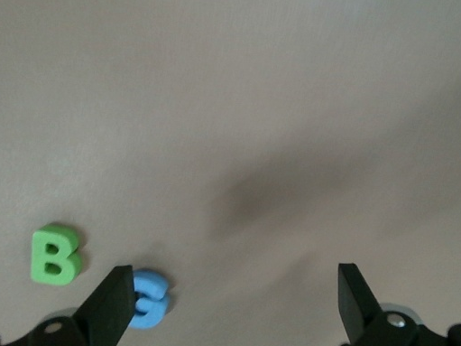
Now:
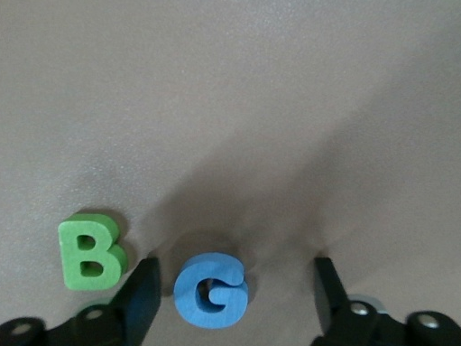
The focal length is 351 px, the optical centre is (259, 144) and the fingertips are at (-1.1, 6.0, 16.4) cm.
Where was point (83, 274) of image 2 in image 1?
[45, 271]
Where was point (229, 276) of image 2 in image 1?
[153, 291]
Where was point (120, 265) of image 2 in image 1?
[74, 269]
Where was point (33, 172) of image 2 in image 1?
[21, 188]
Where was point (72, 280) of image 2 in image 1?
[36, 274]
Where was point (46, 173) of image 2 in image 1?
[30, 191]
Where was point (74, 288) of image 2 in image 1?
[37, 280]
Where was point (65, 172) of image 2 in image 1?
[45, 192]
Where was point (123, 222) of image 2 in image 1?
[82, 237]
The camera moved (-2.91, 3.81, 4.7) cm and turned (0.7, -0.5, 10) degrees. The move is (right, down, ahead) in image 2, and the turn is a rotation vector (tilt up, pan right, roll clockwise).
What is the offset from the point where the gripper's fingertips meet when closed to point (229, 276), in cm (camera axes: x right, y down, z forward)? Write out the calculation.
Match in image 1: (153, 291)
Lens distortion: small
Without the rotation = (153, 291) rotated by (-0.7, 0.5, -10) degrees = (183, 312)
Parallax in x = 183 − 229 = -46 px
Pixels from centre = 183 − 259 = -76 px
Depth = (focal length × move right − pixels from centre × move ahead) ÷ parallax = (351 × (-2.91) − (-76) × 4.7) ÷ (-46) = (-1021.41 − (-357.2)) ÷ (-46) = -664.21 ÷ (-46) = 14.4 cm
Right of the camera = (x − centre x) × depth ÷ focal length = (229 − 259) × 14.4 ÷ 351 = -1.2 cm
Down from the camera = (y − centre y) × depth ÷ focal length = (276 − 144) × 14.4 ÷ 351 = 5.4 cm
Offset = (right, down, depth) − fingertips = (-1.2, 5.4, 14.4) − (-1.1, 6.0, 16.4) = (-0.1, -0.6, -2.0) cm
Would closing now pinch that exact spot? yes
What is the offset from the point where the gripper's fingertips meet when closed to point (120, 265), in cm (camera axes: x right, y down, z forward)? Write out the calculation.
Match in image 1: (74, 269)
Lens distortion: small, but the point shifts too little to triangulate reliably
Depth by eye ≈ 14.4 cm
Right of the camera = (x − centre x) × depth ÷ focal length = (120 − 259) × 14.4 ÷ 351 = -5.7 cm
Down from the camera = (y − centre y) × depth ÷ focal length = (265 − 144) × 14.4 ÷ 351 = 5.0 cm
Offset = (right, down, depth) − fingertips = (-5.7, 5.0, 14.4) − (-1.1, 6.0, 16.4) = (-4.6, -1.0, -2.0) cm
Would closing now pinch that exact spot? maybe
